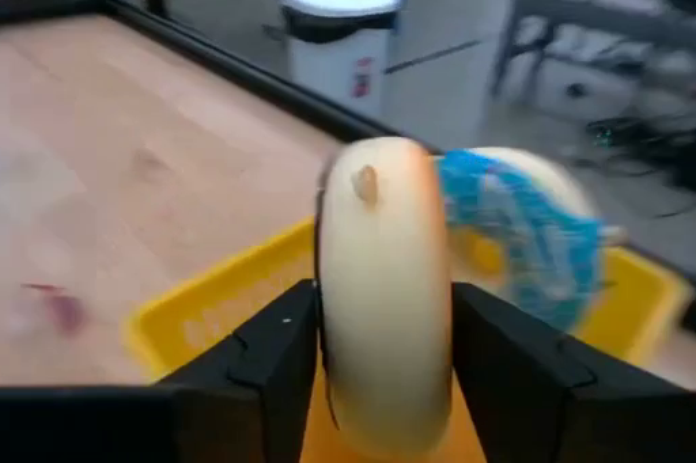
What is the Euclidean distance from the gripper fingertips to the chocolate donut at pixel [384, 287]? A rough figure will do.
1 inch.

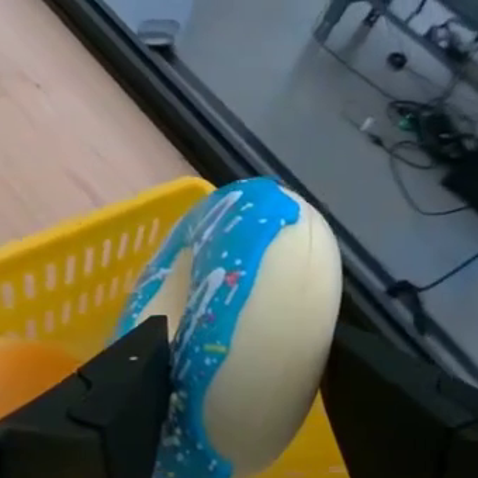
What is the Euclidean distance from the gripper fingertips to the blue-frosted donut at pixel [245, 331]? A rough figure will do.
1 inch.

